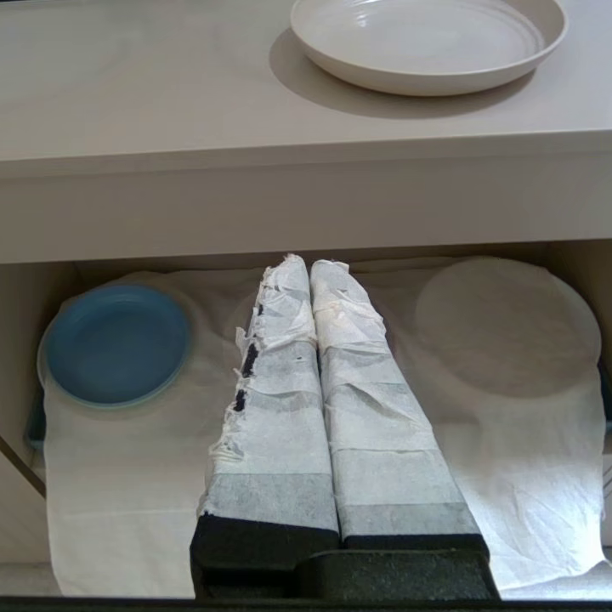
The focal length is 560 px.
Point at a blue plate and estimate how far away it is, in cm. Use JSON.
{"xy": [120, 332], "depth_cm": 80.5}
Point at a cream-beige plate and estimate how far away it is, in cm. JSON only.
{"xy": [410, 48], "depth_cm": 43.1}
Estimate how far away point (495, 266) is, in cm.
85.3
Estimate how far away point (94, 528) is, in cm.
70.6
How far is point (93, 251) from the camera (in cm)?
43.2
